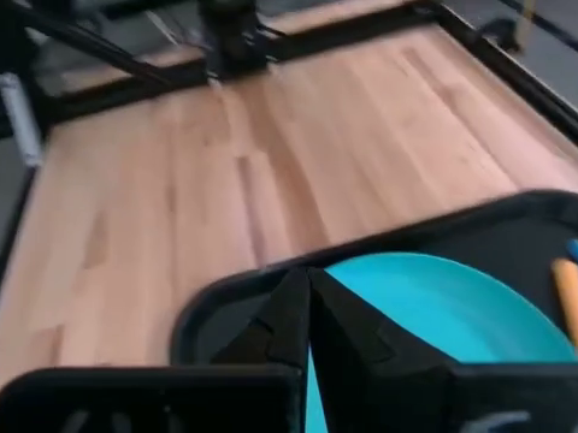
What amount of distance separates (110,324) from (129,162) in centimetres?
27.0

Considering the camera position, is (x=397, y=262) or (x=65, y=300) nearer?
(x=397, y=262)

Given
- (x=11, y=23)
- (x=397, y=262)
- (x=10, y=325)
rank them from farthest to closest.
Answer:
(x=11, y=23) > (x=10, y=325) > (x=397, y=262)

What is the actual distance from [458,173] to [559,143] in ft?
0.432

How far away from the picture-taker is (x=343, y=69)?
666 millimetres

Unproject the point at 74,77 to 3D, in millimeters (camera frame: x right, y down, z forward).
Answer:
(-439, -284, 775)

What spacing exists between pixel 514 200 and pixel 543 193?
0.100 feet

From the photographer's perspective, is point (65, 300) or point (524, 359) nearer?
point (524, 359)

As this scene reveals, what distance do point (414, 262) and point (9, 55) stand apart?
67.4 centimetres

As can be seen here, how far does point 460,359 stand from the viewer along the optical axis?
33.9 centimetres

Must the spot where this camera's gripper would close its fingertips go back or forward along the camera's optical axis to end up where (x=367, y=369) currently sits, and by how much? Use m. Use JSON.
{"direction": "back", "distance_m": 0.051}

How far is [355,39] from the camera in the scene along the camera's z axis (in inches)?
28.30

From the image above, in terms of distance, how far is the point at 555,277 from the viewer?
0.378m

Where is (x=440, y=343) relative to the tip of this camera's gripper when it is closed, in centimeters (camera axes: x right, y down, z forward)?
(12.8, 9.4, 24.1)

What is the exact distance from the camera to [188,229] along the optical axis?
1.599ft

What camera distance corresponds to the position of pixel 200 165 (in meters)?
0.563

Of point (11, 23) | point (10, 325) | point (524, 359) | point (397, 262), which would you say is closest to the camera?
point (524, 359)

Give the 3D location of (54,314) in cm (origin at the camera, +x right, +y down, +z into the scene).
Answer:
(-26.8, 11.2, 43.3)

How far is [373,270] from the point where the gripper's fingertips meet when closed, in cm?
28.6

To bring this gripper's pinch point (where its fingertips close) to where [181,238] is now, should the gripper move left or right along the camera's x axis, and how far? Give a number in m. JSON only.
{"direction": "left", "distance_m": 0.140}

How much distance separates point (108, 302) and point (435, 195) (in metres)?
0.396

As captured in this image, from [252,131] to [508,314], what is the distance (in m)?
0.413

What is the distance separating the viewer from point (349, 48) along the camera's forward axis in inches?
27.80

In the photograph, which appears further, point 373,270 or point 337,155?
point 337,155

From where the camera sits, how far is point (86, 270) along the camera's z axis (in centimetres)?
46.8

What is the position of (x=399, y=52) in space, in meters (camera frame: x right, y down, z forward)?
(0.188, -0.282, 0.675)

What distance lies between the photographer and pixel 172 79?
692 millimetres
